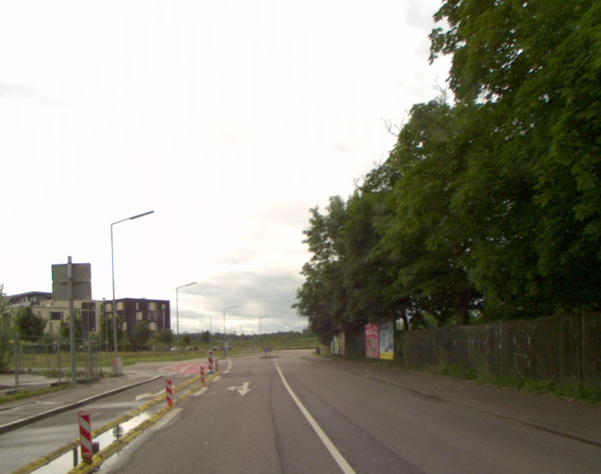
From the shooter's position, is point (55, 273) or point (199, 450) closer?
point (199, 450)

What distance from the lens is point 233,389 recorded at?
1672 centimetres

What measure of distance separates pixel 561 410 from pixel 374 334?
22.2 metres

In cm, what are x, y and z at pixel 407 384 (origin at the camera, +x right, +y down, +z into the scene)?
(375, 517, 1663)

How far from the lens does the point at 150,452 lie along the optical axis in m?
6.98

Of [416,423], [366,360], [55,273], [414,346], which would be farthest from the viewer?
[366,360]

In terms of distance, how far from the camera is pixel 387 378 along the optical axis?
19.4 metres

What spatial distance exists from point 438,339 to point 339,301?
34.4 ft

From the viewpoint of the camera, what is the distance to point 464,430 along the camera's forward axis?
8.66 m

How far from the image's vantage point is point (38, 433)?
355 inches

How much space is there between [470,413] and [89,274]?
14.8 metres

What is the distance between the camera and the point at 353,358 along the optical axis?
3569cm

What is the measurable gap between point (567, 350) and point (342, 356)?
28852 mm

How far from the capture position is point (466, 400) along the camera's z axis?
38.7ft

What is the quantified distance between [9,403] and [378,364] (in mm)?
20944

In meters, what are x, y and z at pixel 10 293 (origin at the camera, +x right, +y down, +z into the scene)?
(-19.76, 3.63, 30.62)

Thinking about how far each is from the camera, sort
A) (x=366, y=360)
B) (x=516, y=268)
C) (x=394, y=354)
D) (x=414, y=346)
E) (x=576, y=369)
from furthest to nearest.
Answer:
(x=366, y=360) > (x=394, y=354) > (x=414, y=346) > (x=576, y=369) > (x=516, y=268)

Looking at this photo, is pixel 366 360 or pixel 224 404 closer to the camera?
pixel 224 404

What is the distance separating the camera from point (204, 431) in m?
8.69

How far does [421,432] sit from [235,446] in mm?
3515

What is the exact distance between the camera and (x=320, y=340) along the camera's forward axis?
6276 cm

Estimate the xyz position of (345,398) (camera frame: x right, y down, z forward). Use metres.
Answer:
(1.30, 4.64, 13.36)

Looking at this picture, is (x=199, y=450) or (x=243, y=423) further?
(x=243, y=423)
